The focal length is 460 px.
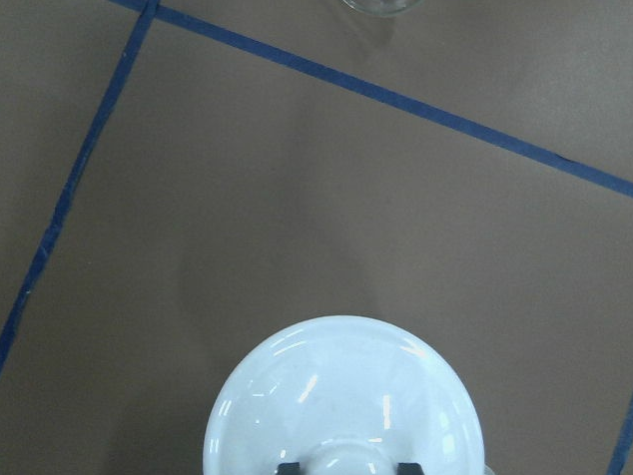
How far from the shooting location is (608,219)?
0.313 metres

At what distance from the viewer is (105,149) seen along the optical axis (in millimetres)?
314

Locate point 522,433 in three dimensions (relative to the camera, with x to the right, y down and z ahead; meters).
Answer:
(0.134, 0.128, 0.301)

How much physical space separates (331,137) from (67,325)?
215 millimetres

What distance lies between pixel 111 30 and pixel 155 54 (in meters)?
0.035

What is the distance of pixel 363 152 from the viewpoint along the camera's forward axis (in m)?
0.315

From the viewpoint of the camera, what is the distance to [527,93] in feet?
1.050

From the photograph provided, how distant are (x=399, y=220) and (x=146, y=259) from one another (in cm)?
17.1

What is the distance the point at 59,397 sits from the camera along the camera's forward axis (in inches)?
11.75

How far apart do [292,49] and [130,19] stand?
0.374 ft

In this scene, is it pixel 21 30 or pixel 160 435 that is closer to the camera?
pixel 160 435

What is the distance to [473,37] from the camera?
1.060 ft

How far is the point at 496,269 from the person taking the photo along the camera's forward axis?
0.309m

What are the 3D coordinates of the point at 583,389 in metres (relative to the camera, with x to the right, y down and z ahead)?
(0.176, 0.100, 0.303)

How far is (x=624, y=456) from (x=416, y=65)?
0.965 ft

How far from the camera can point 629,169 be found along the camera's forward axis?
1.036 feet

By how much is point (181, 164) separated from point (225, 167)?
30 millimetres

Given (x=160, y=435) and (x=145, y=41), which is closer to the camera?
(x=160, y=435)

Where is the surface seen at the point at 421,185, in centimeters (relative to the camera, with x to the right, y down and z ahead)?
(7.1, -3.5, 31.4)

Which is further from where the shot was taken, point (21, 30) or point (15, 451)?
point (21, 30)

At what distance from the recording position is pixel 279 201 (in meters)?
0.312
